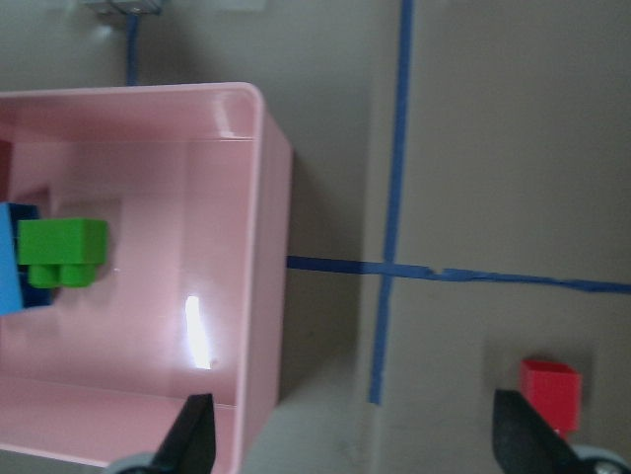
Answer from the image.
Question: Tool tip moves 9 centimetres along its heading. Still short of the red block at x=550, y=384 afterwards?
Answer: yes

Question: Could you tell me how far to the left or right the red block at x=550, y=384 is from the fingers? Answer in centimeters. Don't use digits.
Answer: right: fifteen centimetres

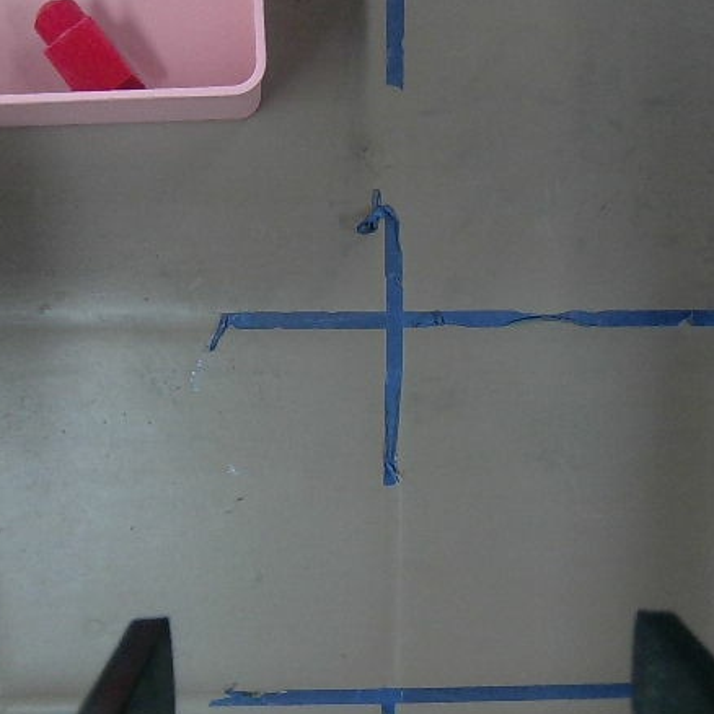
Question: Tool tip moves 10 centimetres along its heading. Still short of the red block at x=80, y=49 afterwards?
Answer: yes

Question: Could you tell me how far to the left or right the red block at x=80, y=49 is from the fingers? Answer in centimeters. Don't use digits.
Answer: left: fifteen centimetres

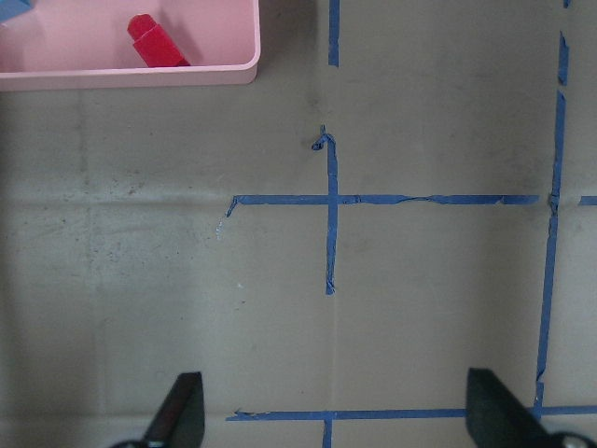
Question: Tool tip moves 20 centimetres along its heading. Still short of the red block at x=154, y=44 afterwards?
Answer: yes

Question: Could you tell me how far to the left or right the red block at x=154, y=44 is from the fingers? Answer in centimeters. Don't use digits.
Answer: left: fifteen centimetres

